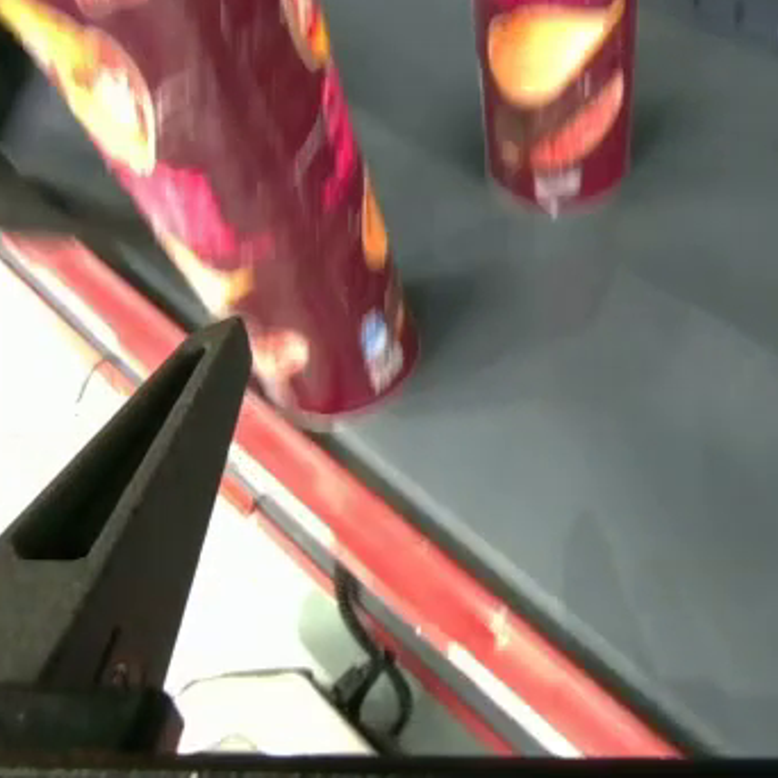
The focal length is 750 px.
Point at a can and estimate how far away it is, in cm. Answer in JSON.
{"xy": [553, 3], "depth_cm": 24.0}
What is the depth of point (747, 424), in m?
0.273
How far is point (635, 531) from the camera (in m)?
0.255
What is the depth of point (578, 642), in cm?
23.9
